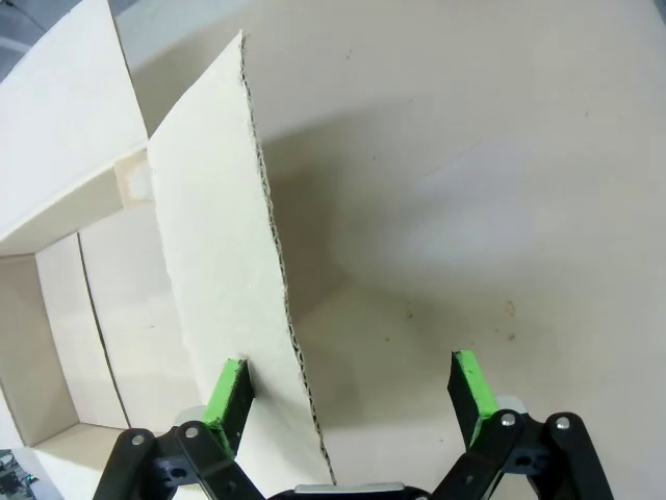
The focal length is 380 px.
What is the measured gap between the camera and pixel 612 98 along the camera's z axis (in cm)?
21.7

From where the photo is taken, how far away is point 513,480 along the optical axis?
268 mm

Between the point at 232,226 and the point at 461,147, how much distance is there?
192mm

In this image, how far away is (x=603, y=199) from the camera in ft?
0.753

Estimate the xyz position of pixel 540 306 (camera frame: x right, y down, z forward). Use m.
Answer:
(0.155, 0.036, 0.251)

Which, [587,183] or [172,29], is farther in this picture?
[172,29]

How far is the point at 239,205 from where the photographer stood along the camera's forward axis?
0.126m

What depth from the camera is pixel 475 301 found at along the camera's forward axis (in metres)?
0.264

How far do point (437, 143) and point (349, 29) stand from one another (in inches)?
4.72

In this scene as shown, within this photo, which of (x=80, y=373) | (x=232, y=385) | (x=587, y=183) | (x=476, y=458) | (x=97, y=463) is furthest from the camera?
(x=80, y=373)

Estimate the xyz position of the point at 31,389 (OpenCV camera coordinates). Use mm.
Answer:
(-387, 168, 351)

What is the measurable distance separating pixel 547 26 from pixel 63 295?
0.578 metres

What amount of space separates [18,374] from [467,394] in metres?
0.504

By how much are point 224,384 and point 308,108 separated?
0.229m

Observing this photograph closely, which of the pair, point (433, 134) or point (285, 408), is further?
point (433, 134)

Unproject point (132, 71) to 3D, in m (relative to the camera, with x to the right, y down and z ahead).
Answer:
(-0.215, -0.200, 0.329)

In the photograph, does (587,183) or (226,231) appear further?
(587,183)

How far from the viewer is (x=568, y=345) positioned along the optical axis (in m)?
0.247

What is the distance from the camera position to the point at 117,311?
0.357 metres

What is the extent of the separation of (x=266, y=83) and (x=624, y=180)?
30.0 centimetres

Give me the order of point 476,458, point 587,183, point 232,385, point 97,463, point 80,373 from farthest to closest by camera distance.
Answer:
point 80,373, point 97,463, point 587,183, point 232,385, point 476,458

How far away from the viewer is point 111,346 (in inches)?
14.39

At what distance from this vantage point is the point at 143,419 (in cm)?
36.5
